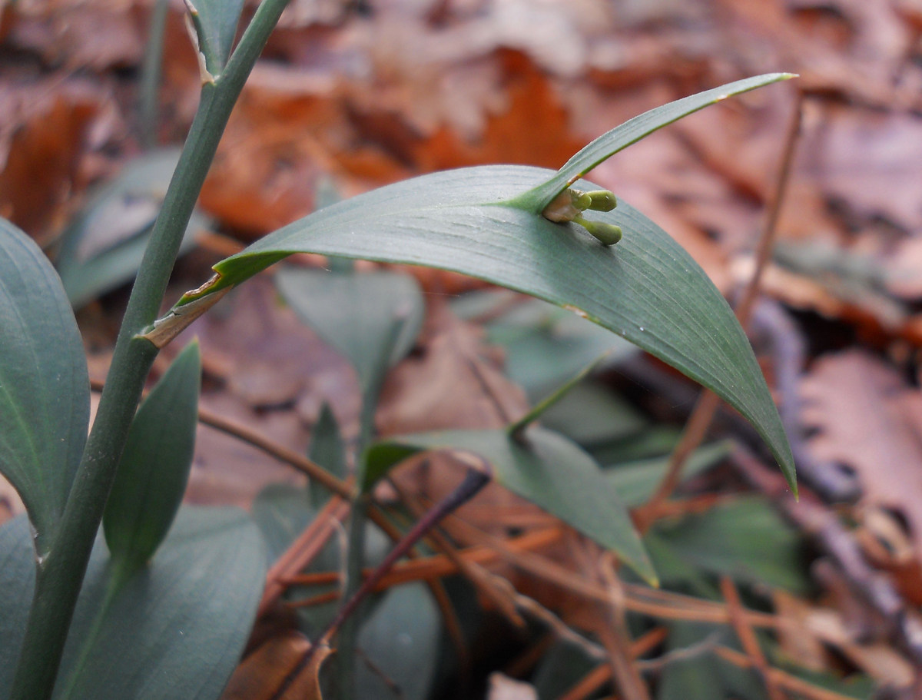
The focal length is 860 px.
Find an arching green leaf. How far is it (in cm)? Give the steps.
Pixel: (541, 267)
Opposite edges: (260, 240), (744, 336)
Apparent size = sqrt((744 - 260)^2 + (336 - 240)^2) = 493 px
True size: about 6.2 cm
Distance = focal length * true size / apparent size = 860 * 6.2 / 493 = 10.8 cm
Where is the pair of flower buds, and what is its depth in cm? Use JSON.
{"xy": [580, 205], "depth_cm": 10.8}
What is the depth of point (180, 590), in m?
0.137
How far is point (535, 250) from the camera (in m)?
0.107
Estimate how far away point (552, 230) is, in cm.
11.0
